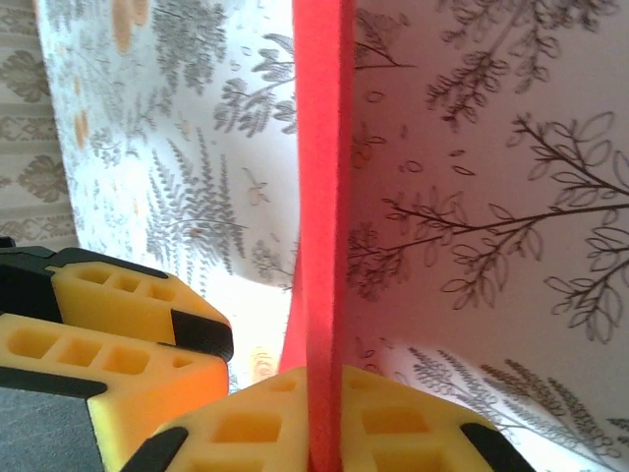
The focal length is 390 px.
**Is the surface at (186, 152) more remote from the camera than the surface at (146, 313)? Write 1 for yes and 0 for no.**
1

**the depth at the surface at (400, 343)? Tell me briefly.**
That's 0.117 m.

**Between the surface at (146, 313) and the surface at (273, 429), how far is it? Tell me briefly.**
I get 0.079 m.

